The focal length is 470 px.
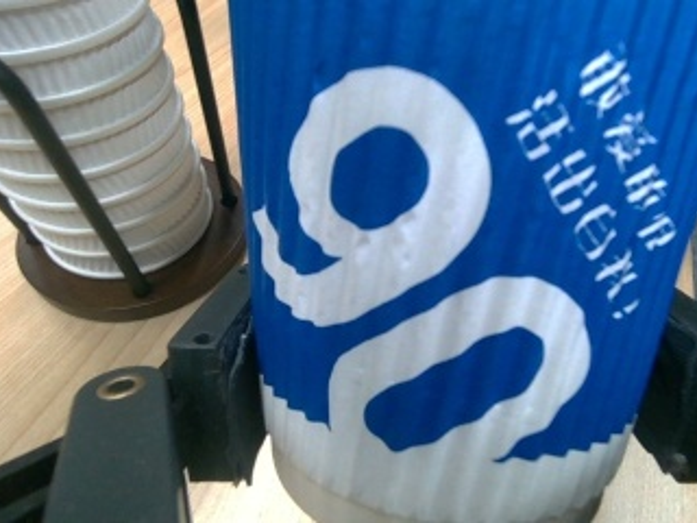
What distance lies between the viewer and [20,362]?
0.691ft

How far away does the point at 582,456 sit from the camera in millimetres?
60

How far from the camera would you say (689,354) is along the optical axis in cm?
6.6

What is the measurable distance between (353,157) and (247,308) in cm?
4.3

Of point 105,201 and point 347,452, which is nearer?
point 347,452

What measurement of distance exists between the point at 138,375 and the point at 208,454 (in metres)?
0.016

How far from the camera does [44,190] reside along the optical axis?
0.598ft

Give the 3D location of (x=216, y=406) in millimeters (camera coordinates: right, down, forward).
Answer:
(-19, 21, 70)

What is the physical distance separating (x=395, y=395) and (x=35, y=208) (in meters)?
0.190

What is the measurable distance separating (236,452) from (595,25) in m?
0.071

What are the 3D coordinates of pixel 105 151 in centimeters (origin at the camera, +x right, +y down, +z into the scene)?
(-8.6, -3.9, 17.5)

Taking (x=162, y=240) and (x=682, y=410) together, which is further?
(x=162, y=240)

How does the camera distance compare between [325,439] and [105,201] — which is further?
[105,201]

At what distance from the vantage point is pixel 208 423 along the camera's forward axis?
0.071 meters

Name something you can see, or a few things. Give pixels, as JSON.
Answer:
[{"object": "wire holder", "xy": [142, 288]}]

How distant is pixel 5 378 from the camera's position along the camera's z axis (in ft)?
0.676

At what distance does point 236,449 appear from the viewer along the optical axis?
7.3 centimetres

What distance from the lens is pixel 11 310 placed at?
8.91 inches
